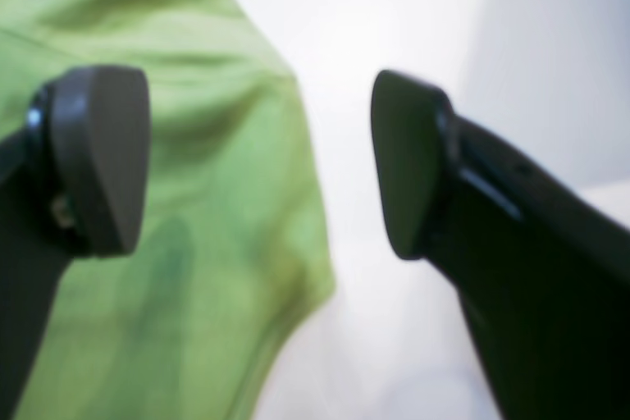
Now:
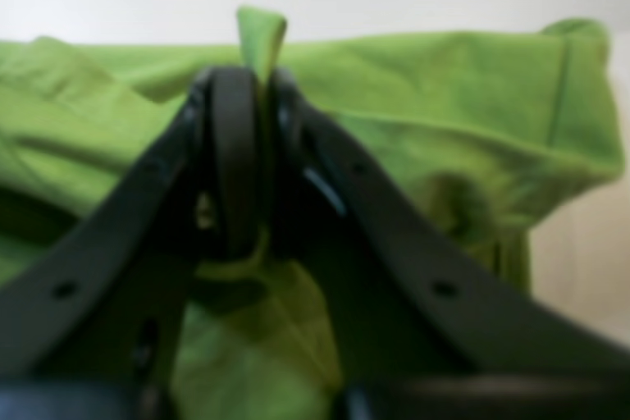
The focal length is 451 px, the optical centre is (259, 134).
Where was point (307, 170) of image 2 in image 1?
on the gripper
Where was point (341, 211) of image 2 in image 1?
on the gripper
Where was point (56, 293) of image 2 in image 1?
on the gripper
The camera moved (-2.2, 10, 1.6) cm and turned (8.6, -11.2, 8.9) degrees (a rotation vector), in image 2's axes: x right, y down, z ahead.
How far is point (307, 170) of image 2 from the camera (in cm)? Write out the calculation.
In image 1: it moves with the camera, so can't triangulate
Depth ≈ 8.9 cm
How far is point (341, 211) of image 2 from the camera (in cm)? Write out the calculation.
In image 1: it moves with the camera, so can't triangulate
Depth ≈ 7.7 cm
